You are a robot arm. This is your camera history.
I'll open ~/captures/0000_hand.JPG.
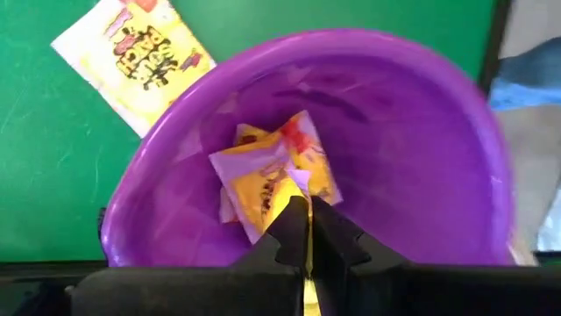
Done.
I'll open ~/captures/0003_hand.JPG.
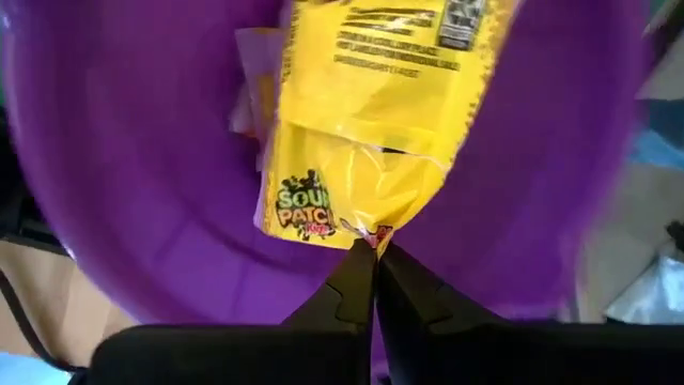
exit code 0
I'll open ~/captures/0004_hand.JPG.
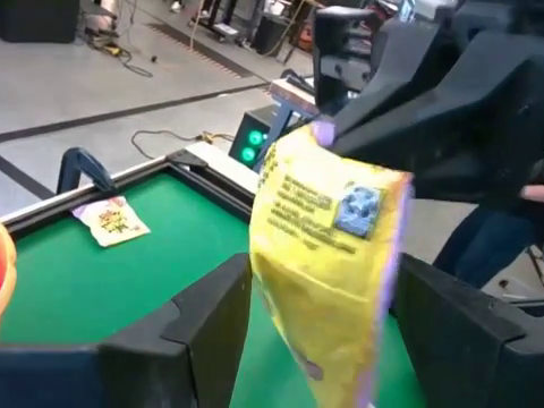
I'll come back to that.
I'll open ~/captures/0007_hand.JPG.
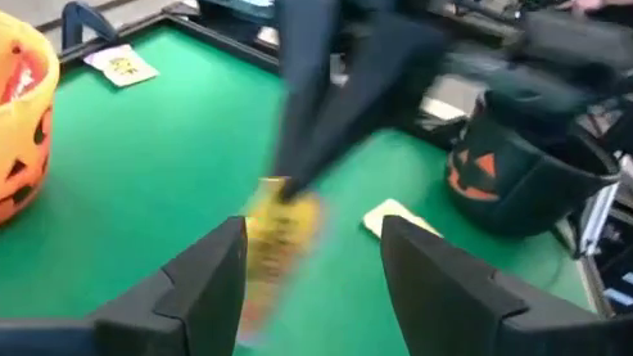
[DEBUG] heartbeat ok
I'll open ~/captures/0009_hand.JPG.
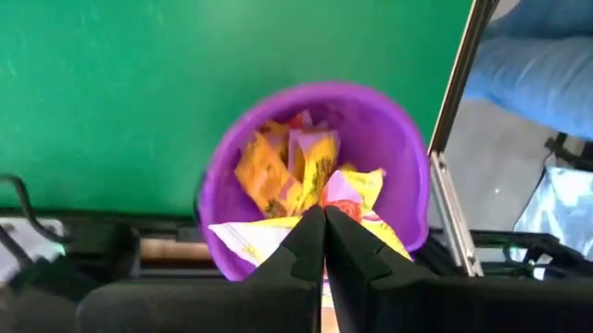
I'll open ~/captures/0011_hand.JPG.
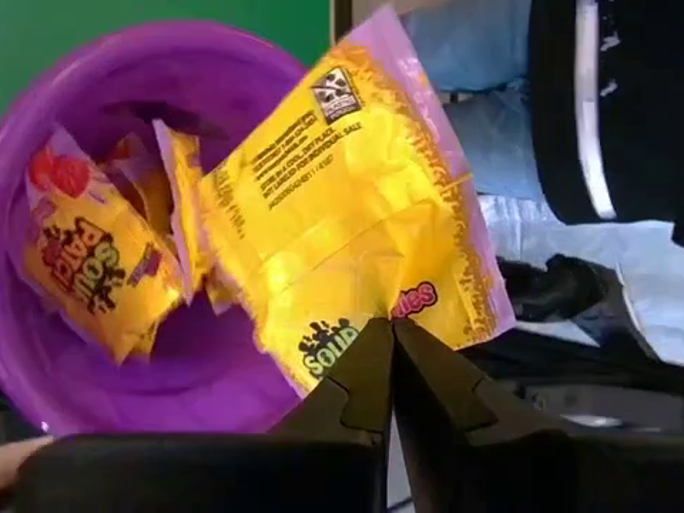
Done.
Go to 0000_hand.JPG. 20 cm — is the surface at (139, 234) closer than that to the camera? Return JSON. {"estimate": true}
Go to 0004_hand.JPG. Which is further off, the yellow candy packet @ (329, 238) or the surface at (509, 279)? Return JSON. {"estimate": "surface at (509, 279)"}
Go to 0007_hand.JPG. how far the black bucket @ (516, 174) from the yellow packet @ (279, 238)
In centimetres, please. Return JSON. {"estimate_cm": 40.7}
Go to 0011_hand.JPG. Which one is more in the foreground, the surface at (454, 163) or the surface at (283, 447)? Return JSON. {"estimate": "surface at (283, 447)"}
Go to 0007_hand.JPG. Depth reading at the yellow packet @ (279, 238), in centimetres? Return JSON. {"estimate_cm": 15.7}
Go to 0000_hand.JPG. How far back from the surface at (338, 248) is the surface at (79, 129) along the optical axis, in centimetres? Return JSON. {"estimate_cm": 13.5}
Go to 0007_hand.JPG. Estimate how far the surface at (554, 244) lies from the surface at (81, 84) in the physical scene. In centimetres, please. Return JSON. {"estimate_cm": 66.1}
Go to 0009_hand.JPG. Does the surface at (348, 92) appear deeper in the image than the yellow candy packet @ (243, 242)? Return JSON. {"estimate": true}
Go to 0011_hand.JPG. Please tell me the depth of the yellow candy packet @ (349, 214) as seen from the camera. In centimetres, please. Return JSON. {"estimate_cm": 11.1}
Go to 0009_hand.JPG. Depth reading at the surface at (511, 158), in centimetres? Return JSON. {"estimate_cm": 157.6}
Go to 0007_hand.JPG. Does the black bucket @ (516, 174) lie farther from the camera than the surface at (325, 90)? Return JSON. {"estimate": true}
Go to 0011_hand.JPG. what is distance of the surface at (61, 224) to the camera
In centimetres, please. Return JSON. {"estimate_cm": 19.7}
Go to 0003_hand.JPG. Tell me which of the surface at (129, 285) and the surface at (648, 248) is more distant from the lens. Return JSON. {"estimate": "surface at (648, 248)"}
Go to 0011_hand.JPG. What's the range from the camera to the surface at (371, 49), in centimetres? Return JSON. {"estimate_cm": 11.2}
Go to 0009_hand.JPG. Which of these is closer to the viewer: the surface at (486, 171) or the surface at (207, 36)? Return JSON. {"estimate": "surface at (207, 36)"}
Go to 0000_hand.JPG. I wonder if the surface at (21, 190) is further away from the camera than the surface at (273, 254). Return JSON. {"estimate": true}
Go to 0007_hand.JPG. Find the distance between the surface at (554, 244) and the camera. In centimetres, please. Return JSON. {"estimate_cm": 59.1}
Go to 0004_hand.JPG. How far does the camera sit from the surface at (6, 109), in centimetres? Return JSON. {"estimate_cm": 220.1}
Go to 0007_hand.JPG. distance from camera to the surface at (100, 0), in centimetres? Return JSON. {"estimate_cm": 260.6}
